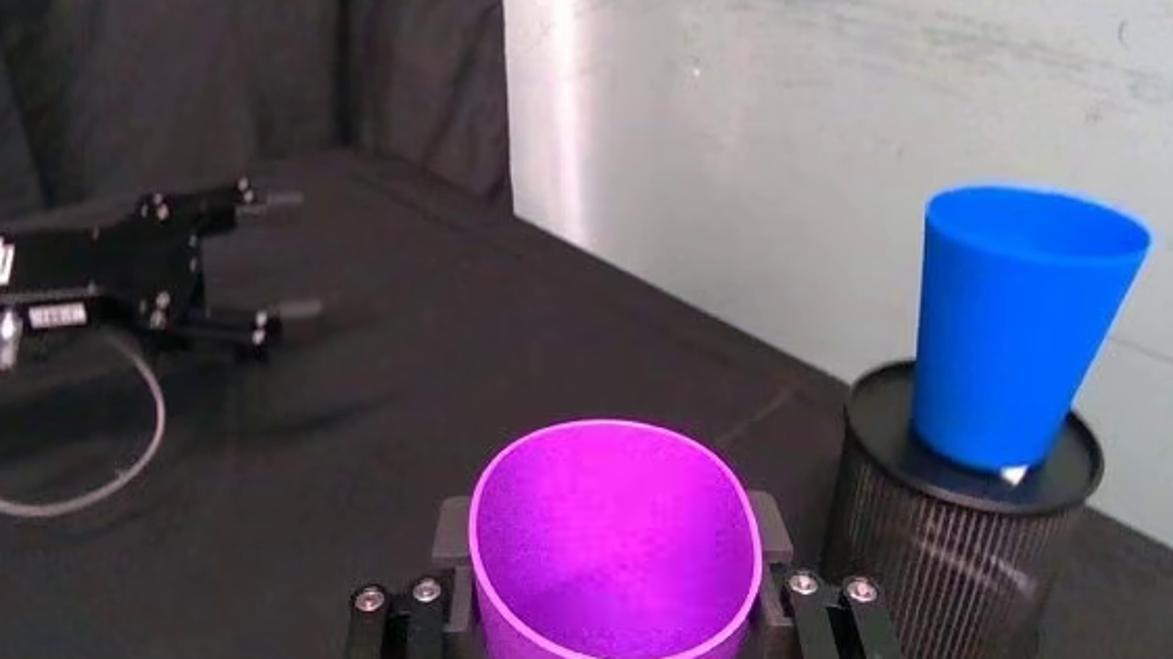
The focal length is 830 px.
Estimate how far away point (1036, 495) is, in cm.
26.0
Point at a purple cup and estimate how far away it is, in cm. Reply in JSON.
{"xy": [616, 551], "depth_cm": 17.1}
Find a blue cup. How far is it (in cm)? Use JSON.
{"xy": [1030, 270], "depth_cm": 23.4}
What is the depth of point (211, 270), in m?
0.627
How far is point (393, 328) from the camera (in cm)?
54.8
